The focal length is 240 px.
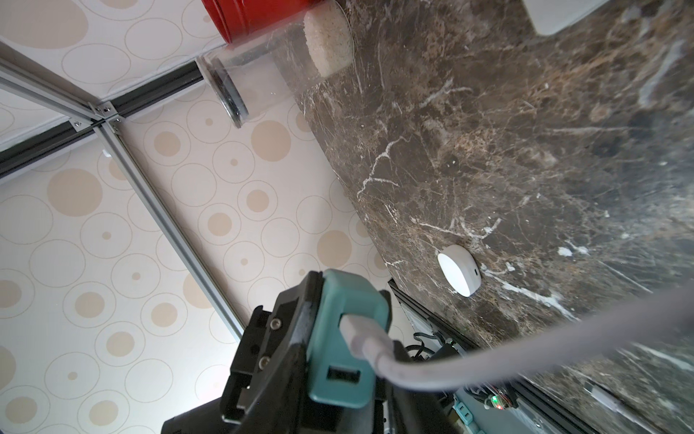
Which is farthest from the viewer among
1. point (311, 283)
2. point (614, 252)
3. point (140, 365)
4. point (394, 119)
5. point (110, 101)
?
point (140, 365)

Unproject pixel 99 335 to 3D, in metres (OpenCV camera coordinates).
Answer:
(-0.597, 0.271, 0.586)

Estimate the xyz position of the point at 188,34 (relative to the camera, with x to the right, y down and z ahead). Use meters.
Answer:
(-0.340, -0.363, 0.520)

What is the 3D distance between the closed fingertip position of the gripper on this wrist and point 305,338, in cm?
2.1

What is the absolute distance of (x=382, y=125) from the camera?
0.304 meters

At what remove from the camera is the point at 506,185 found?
0.190 m

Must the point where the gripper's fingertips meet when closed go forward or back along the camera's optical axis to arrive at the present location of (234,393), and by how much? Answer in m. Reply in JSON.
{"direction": "forward", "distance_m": 0.051}

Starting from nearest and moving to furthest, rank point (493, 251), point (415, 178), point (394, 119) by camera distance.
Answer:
point (493, 251) < point (394, 119) < point (415, 178)

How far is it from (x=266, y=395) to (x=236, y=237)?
645mm

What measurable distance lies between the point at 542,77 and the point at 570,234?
0.326 ft

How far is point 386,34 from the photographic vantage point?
0.218 metres

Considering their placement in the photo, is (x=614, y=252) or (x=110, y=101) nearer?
(x=614, y=252)

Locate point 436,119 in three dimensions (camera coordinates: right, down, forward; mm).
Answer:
(81, -81, 219)

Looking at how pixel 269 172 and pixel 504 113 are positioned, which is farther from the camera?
pixel 269 172

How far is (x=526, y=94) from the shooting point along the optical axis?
0.473 feet

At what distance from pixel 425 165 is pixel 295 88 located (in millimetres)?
166

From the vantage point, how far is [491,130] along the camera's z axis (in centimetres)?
17.7

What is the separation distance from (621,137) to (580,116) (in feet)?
0.064

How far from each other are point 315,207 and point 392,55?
0.505 metres

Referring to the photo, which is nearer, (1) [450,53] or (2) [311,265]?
(1) [450,53]

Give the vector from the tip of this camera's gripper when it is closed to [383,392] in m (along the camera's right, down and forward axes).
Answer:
(0.018, 0.033, 0.028)

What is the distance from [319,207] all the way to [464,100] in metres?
0.546

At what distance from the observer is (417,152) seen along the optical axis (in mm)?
270

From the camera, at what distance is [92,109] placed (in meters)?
0.521

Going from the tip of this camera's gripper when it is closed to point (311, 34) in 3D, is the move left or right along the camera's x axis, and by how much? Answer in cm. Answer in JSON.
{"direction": "left", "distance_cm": 3.6}

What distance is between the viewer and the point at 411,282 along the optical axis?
0.549 metres

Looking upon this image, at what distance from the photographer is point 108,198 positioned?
581 millimetres
